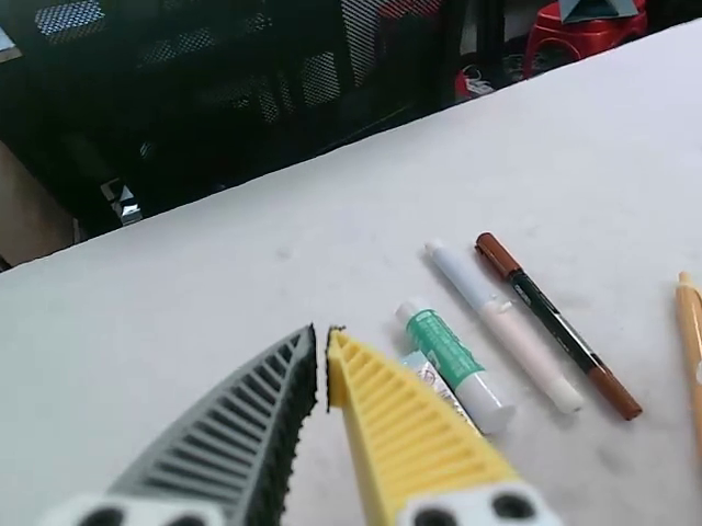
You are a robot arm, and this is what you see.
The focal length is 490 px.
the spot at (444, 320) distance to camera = 29 cm
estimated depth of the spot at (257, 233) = 40 cm
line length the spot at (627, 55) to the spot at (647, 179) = 24 cm
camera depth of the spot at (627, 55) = 52 cm
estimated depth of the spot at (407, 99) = 66 cm
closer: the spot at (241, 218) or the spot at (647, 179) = The spot at (647, 179)
